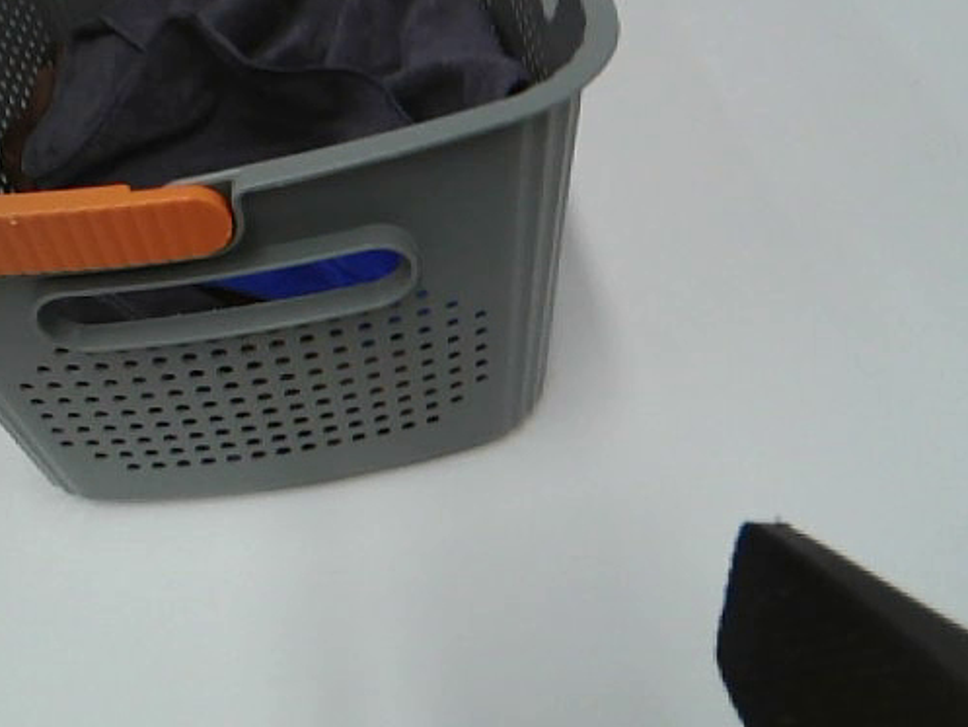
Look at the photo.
Determine the left-right offset of the dark charcoal-grey terry towel at 293,34 from the fingertips.

Left by 0.021 meters

You're trying to reach the orange ribbed handle at 20,227. Move left or right?

Left

what sideways move puts the gripper in line with the grey perforated plastic basket at 312,386?

Left by 0.009 meters

The grey perforated plastic basket at 312,386: still ahead of the fingertips after they advance 0.16 meters in the direction they face?

Yep

